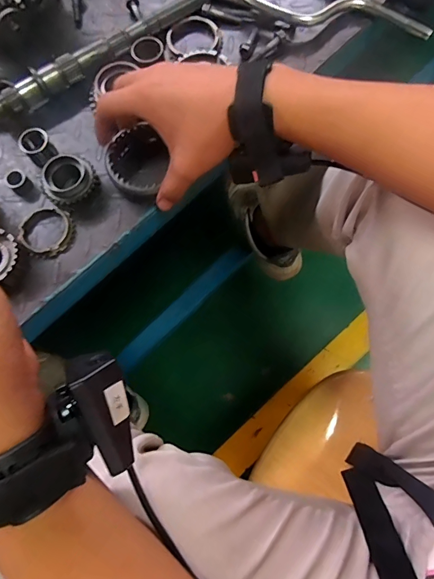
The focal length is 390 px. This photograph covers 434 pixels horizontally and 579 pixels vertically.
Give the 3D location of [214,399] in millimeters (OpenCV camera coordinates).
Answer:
(-5, 286, 1007)

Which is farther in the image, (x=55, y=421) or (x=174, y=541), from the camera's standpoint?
(x=174, y=541)

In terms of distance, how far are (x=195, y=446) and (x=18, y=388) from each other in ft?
2.620

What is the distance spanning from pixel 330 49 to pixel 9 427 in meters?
0.488

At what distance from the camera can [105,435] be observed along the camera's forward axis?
0.225 m

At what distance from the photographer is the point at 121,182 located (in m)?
0.388

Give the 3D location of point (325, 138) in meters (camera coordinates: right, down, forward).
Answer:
(0.083, -0.115, 0.297)

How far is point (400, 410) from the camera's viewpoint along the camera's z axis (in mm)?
420

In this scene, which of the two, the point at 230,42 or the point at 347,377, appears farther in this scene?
the point at 347,377

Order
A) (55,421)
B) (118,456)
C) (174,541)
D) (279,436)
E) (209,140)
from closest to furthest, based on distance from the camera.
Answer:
(55,421) < (118,456) < (174,541) < (209,140) < (279,436)

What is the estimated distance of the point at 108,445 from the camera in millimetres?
227

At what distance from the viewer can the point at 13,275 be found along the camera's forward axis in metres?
0.382

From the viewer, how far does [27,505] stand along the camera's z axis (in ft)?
0.599

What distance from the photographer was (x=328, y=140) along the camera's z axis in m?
0.298

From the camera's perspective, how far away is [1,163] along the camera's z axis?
1.400ft

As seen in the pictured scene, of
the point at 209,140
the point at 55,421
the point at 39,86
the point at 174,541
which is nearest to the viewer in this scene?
the point at 55,421

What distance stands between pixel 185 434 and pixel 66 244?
66.7 centimetres

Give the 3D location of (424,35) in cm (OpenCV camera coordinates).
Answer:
(23.3, -28.5, 43.8)

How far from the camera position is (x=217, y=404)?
3.292 feet

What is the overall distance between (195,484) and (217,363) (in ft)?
2.429

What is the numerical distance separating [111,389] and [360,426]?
18.32 inches

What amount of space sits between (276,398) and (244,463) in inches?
6.78

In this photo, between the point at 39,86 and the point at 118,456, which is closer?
the point at 118,456
